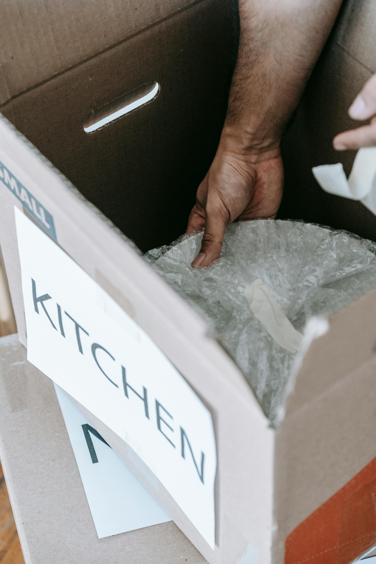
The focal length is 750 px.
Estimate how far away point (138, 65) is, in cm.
90.5
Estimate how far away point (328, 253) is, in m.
0.847
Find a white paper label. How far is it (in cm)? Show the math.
Pixel: (116, 373)
Edge pixels: (14, 206), (212, 547)
Apparent size = sqrt((212 - 14)^2 + (547 - 206)^2) = 394 px
Physical size ≈ 34.8 cm
Depth = focal length * physical size / apparent size = 750 * 34.8 / 394 = 66.2 cm
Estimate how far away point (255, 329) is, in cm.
69.5
